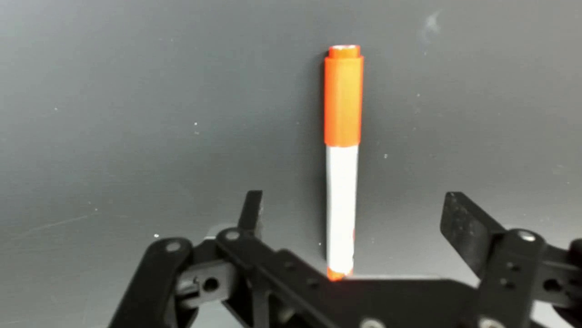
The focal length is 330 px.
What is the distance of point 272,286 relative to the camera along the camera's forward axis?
8.8cm

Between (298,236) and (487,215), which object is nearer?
(487,215)

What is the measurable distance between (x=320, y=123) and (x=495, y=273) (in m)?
0.114

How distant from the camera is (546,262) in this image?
109mm

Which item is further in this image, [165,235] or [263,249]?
[165,235]

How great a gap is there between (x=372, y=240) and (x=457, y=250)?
74mm

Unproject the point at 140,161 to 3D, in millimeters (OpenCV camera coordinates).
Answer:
(-83, -2, 182)

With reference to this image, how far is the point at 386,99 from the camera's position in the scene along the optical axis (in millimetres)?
182

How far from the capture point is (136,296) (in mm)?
86

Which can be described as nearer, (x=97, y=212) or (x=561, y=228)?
(x=97, y=212)

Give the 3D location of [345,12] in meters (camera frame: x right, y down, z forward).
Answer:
(0.026, -0.075, 0.163)

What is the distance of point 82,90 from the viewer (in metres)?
0.165

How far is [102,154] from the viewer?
0.584 feet

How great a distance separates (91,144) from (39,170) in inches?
1.27

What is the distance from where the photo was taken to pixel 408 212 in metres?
0.212

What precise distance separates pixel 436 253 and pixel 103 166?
0.214 m

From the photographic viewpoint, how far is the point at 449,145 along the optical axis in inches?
7.73

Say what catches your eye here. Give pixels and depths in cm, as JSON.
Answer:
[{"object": "pen", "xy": [343, 160], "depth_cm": 17.6}]
